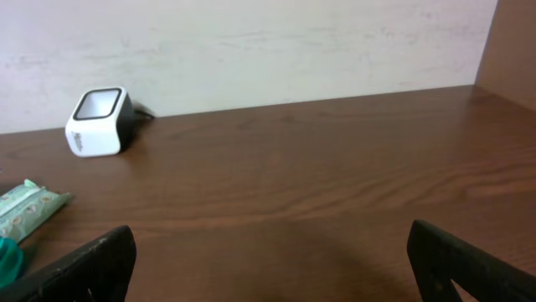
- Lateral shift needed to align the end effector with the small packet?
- Left by 295mm
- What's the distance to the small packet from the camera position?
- Around 336mm
